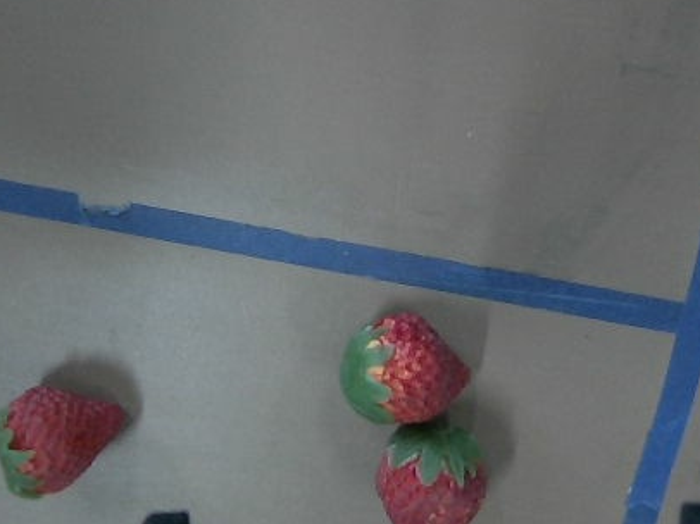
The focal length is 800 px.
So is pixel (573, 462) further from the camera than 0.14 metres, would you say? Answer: Yes.
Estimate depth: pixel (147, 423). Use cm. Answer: 26.2 centimetres.
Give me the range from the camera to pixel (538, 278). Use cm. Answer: 23.7 centimetres.
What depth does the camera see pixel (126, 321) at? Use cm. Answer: 25.4 centimetres.
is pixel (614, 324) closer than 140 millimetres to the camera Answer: No.
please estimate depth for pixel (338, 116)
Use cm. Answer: 23.2 centimetres.
